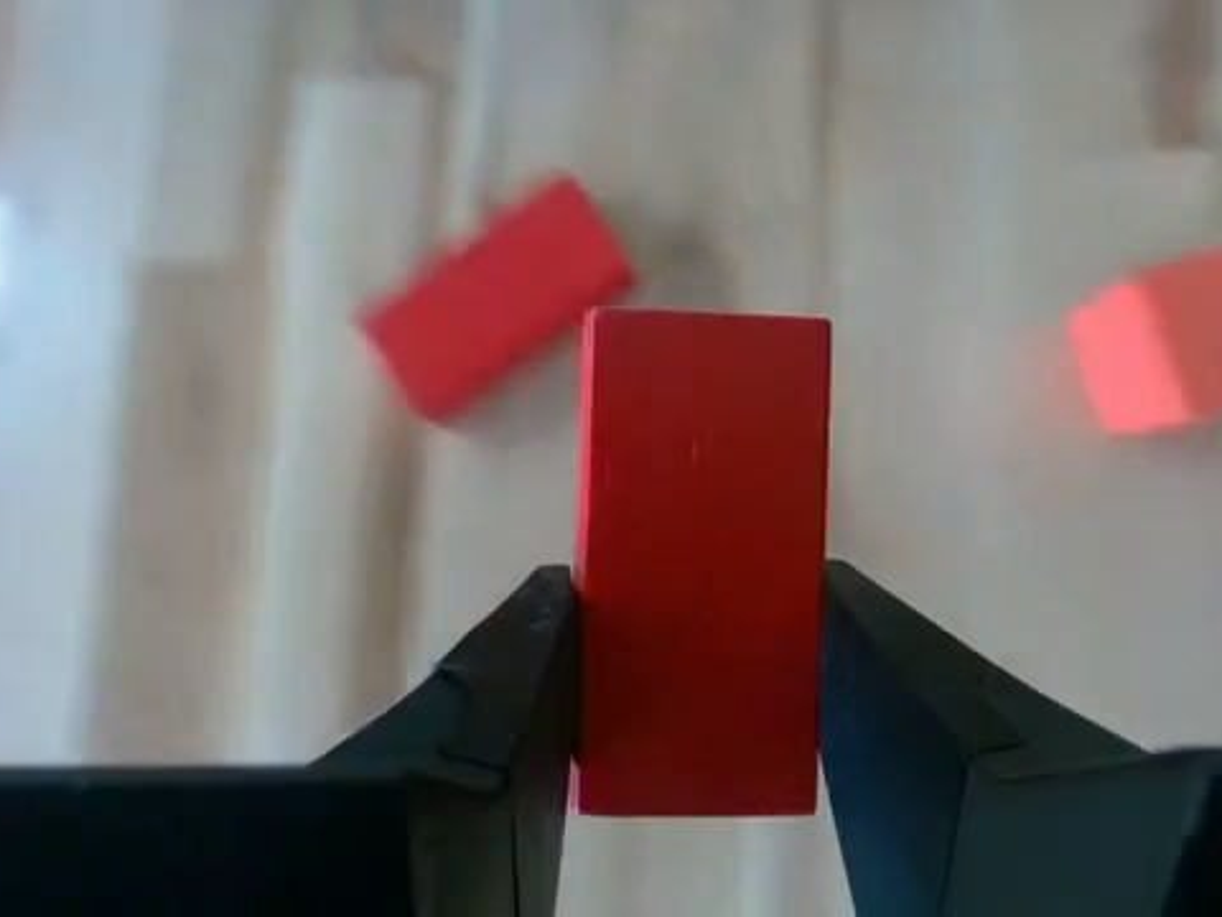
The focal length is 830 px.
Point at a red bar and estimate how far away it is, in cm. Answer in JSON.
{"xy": [703, 383], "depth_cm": 9.6}
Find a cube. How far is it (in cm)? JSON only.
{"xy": [1202, 340], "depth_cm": 15.3}
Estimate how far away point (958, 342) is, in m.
0.186
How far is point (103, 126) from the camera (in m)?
0.226
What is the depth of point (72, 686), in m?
0.210
